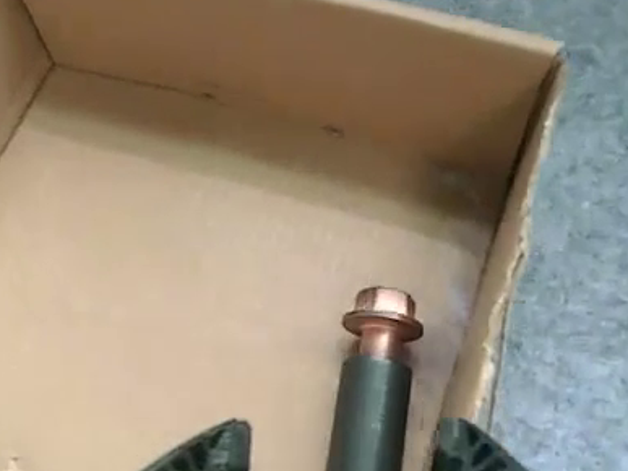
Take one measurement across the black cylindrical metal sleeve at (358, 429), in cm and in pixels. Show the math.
Actual span ≈ 1.7 cm
Opposite edges: (334, 426), (403, 436)
Span in pixels = √((403 - 334)² + (436 - 426)²) = 70 px
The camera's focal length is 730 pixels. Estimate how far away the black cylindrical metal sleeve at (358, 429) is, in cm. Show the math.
Depth = focal length × actual span / span in pixels = 730 × 1.7 / 70 = 17.7 cm
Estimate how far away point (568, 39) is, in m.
0.230
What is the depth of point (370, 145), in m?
0.220
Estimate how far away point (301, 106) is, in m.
0.221
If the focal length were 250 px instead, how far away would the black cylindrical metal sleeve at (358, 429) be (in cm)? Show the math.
Depth = focal length × actual span / span in pixels = 250 × 1.7 / 70 = 6.1 cm
